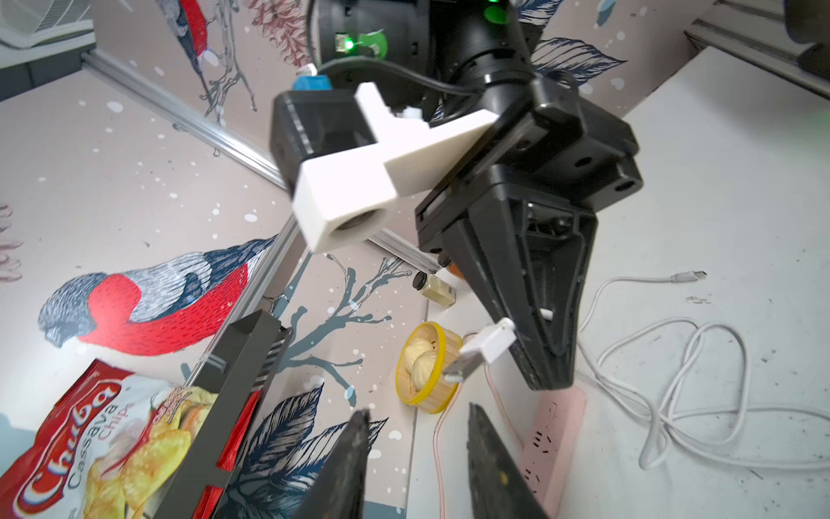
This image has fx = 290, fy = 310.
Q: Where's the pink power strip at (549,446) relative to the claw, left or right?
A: right
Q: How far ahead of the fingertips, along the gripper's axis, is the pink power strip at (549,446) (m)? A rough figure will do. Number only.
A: 0.15
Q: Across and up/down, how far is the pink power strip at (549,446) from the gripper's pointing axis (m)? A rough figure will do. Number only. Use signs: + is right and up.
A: 0.16, -0.26
